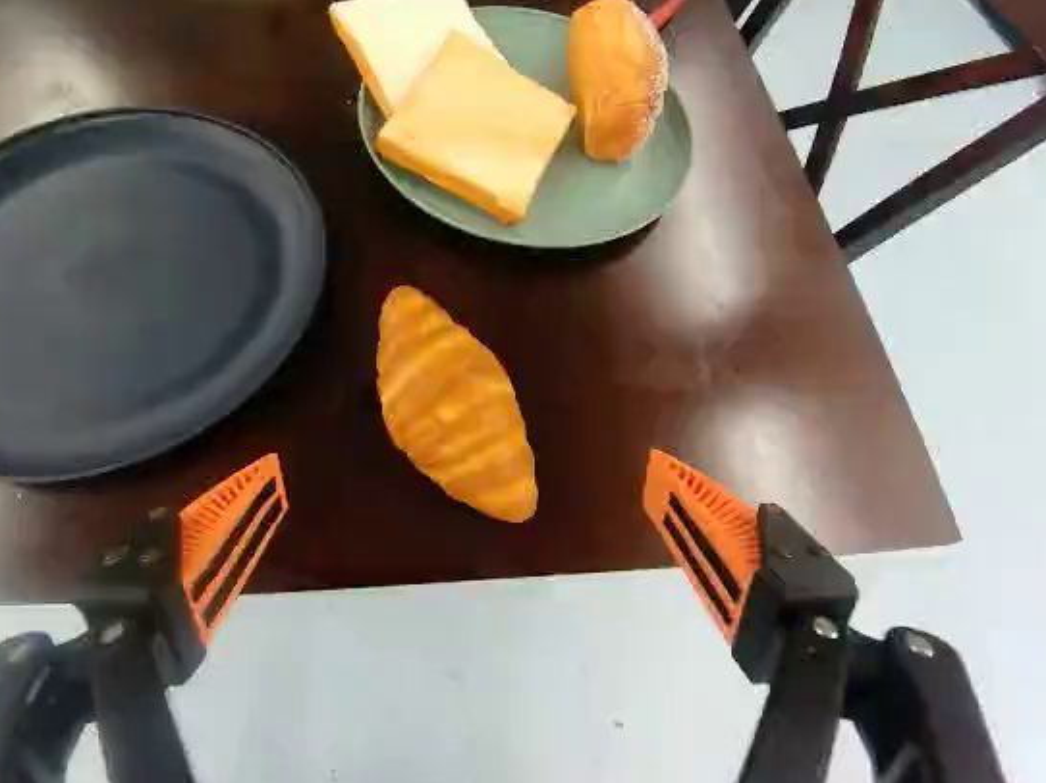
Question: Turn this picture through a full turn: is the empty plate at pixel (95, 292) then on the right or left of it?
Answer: left

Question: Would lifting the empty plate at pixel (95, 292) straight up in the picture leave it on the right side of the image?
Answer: no

